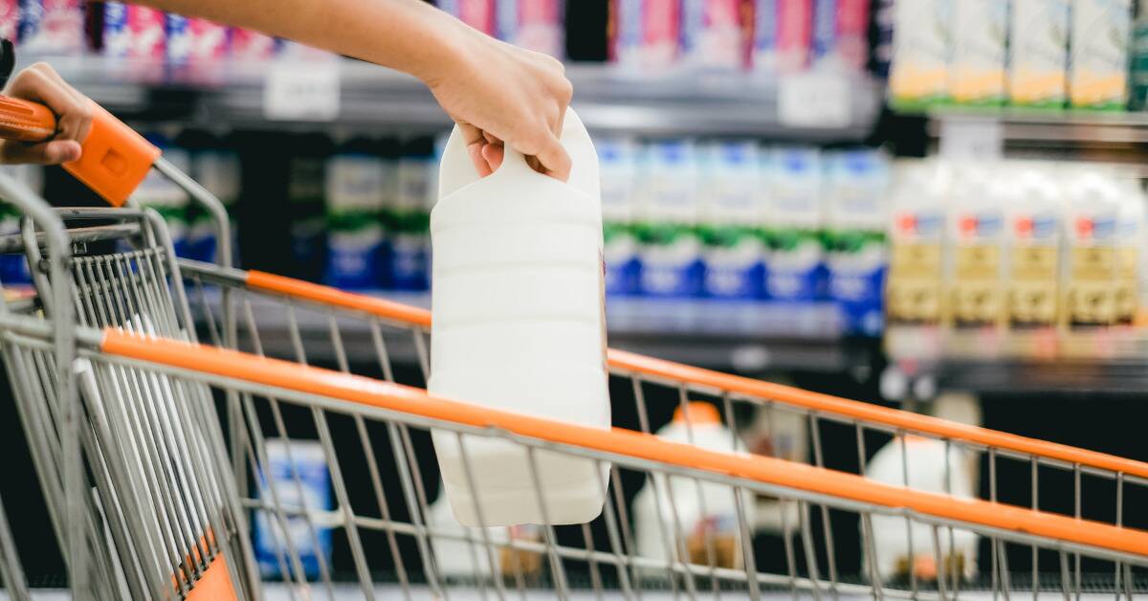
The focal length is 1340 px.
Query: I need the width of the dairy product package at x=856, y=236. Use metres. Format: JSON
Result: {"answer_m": 0.06}
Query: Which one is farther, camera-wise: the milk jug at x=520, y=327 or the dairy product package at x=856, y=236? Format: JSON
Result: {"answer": "dairy product package"}
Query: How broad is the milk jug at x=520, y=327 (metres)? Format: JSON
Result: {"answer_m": 0.12}
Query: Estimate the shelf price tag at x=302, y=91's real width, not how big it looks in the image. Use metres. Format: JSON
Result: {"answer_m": 0.08}
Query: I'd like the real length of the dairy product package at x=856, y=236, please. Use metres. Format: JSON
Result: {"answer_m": 0.20}
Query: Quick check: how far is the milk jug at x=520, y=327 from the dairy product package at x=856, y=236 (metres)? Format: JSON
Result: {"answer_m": 0.65}
